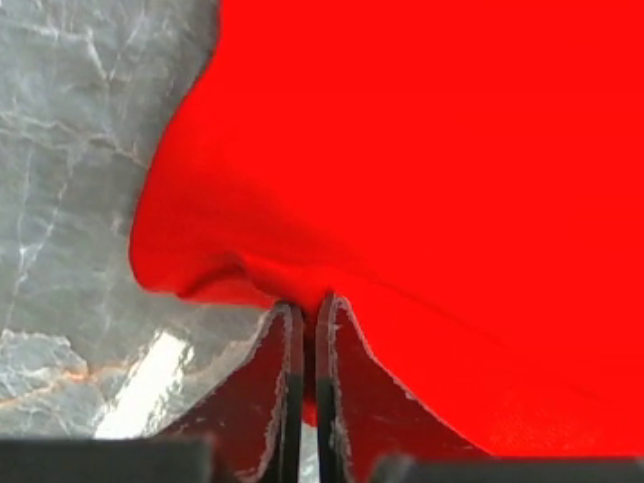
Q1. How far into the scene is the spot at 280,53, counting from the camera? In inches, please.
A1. I'd say 9.2 inches.

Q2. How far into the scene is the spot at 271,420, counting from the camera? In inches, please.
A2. I'd say 3.3 inches.

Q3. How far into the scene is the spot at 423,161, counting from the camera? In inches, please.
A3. I'd say 10.0 inches.

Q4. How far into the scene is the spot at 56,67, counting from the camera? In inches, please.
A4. I'd say 7.9 inches.

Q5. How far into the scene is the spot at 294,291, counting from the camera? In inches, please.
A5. I'd say 8.7 inches.

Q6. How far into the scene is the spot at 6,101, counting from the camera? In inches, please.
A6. I'd say 7.7 inches.

